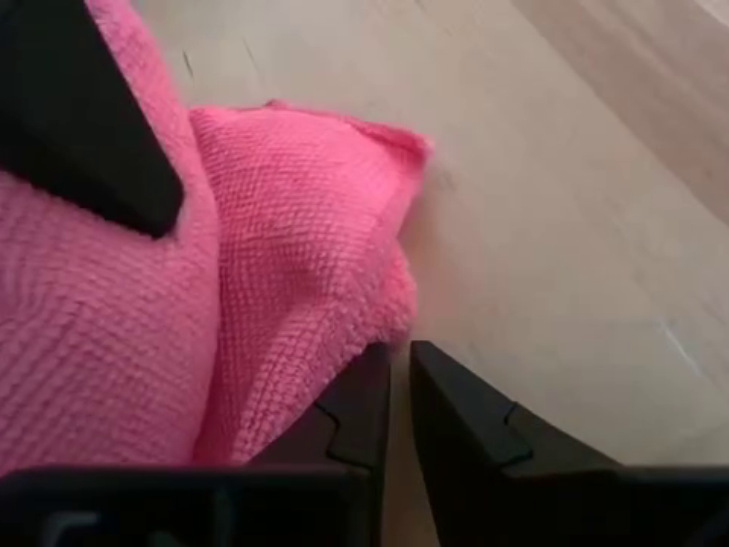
the depth at the spot at (293, 401) in mm? No need to be exact. Just the number. -> 89
So is the spot at (547, 201) further from the camera than 50 mm, would you say? Yes or no? -> Yes.
closer one? the spot at (321, 58) / the spot at (104, 298) -> spot at (104, 298)
Which is nearer to us in this shot, the spot at (632, 25) or the spot at (63, 107)? -> spot at (63, 107)
What's the camera depth reading for the spot at (436, 491) in mm? No need to be exact. Just the number. -> 90
Let me check the distance from the spot at (321, 58) to the spot at (104, 298). Answer in mm. No need to be exact. Just the number. -> 104
For the log: distance between the spot at (547, 201) and the spot at (293, 401) in mm? No need to be exact. Just the number. -> 68
